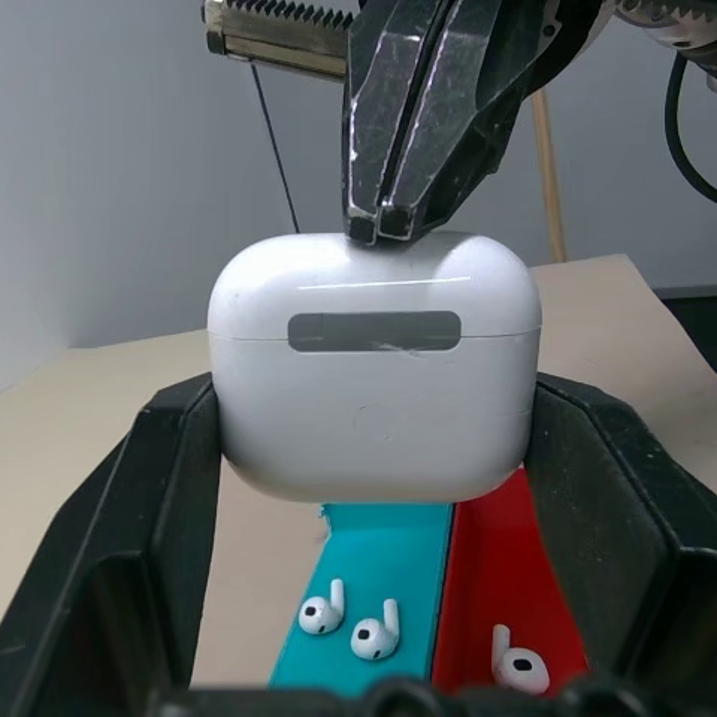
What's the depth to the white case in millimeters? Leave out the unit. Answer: 87
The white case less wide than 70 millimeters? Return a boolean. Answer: True
